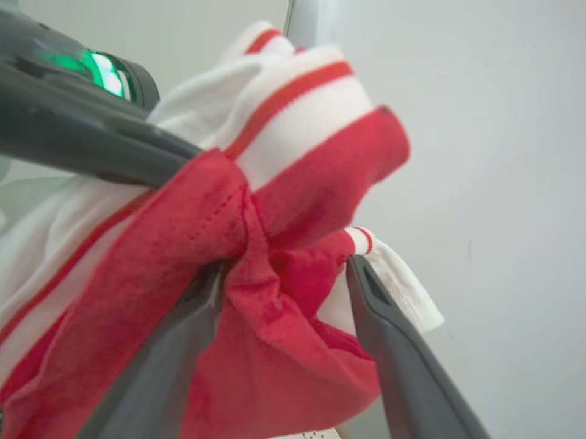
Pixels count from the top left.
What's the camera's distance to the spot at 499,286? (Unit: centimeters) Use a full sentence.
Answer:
The estimated depth of the spot at 499,286 from the camera is 43 centimeters.
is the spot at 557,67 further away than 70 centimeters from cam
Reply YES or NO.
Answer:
NO
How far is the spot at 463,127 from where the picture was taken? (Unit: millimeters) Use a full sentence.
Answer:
The estimated depth of the spot at 463,127 from the camera is 441 millimeters.
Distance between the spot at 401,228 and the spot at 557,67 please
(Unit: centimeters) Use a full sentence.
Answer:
The segment joining the spot at 401,228 and the spot at 557,67 has a length of 29 centimeters.
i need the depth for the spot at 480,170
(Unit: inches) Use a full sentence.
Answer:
Measured from the camera, the spot at 480,170 is 17 inches away.
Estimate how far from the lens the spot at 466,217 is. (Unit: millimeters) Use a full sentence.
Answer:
The spot at 466,217 sits 447 millimeters from the camera.
